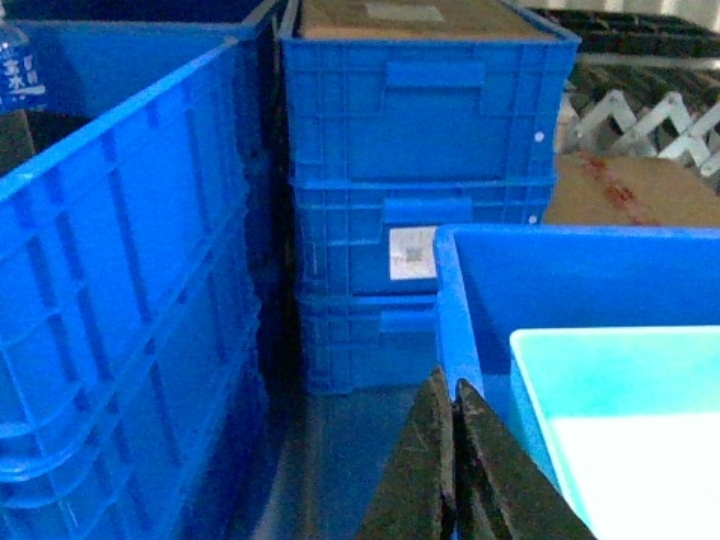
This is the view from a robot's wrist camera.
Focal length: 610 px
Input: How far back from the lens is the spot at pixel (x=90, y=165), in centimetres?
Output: 36.4 centimetres
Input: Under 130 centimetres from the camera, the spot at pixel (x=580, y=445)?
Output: Yep
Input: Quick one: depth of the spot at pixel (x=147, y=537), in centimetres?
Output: 46.9 centimetres
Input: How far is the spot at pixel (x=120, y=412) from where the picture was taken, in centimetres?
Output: 41.7 centimetres
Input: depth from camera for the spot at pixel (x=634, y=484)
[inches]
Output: 19.9 inches
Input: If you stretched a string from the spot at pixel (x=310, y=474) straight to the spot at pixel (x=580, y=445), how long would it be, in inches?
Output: 13.0 inches
